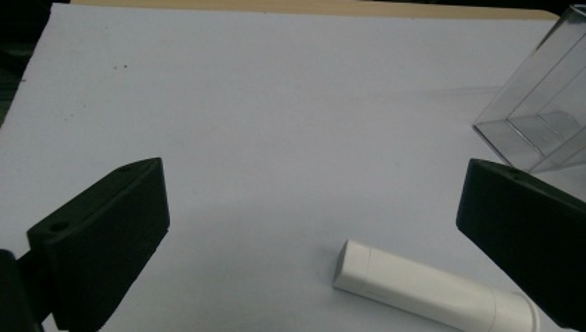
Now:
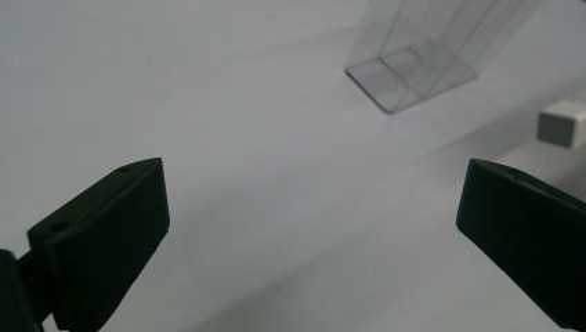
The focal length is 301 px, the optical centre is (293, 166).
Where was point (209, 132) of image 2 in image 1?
[351, 157]
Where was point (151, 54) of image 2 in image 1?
[302, 83]
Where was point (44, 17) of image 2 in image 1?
[222, 43]
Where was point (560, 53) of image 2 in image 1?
out of view
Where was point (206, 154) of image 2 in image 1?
[349, 176]
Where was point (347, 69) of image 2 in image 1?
[476, 126]
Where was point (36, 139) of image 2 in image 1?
[214, 135]
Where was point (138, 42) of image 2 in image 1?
[292, 72]
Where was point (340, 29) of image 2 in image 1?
[466, 88]
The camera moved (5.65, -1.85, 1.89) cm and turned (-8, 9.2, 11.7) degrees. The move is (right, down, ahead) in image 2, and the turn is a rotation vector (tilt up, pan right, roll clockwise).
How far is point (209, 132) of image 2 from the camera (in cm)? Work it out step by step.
Same point in image 1: (351, 157)
Lens distortion: small
Corrected for the turn = (351, 157) rotated by (8, -9.2, -11.7) degrees = (295, 108)
Parallax in x = 295 - 209 = 86 px
Pixels from centre = 295 - 293 = 2 px
Depth = (focal length · move right - pixels from centre · move ahead) / parallax = (301 · 5.65 - 2 · 1.89) / 86 = (1700.65 - 3.78) / 86 = 1696.87 / 86 = 19.7 cm
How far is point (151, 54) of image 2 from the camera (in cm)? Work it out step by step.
Same point in image 1: (302, 83)
Lens distortion: small
Corrected for the turn = (302, 83) rotated by (8, -9.2, -11.7) degrees = (230, 39)
Parallax in x = 230 - 151 = 79 px
Pixels from centre = 230 - 293 = -63 px
Depth = (focal length · move right - pixels from centre · move ahead) / parallax = (301 · 5.65 - (-63) · 1.89) / 79 = (1700.65 - (-119.07)) / 79 = 1819.72 / 79 = 23.0 cm
